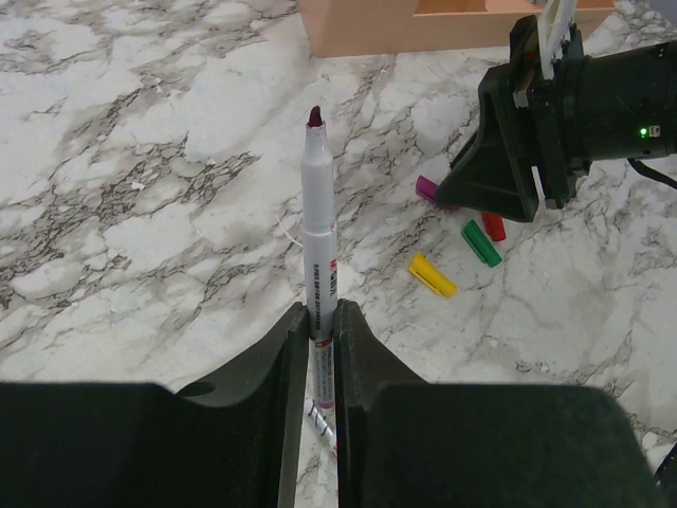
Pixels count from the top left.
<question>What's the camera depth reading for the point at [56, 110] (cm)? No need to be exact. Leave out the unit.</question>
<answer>30</answer>
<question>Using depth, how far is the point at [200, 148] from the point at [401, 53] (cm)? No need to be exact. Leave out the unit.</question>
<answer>22</answer>
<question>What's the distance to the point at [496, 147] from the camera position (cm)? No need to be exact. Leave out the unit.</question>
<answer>26</answer>
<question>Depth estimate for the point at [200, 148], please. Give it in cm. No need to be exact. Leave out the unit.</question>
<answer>32</answer>
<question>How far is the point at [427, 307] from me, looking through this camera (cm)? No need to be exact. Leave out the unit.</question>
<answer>32</answer>
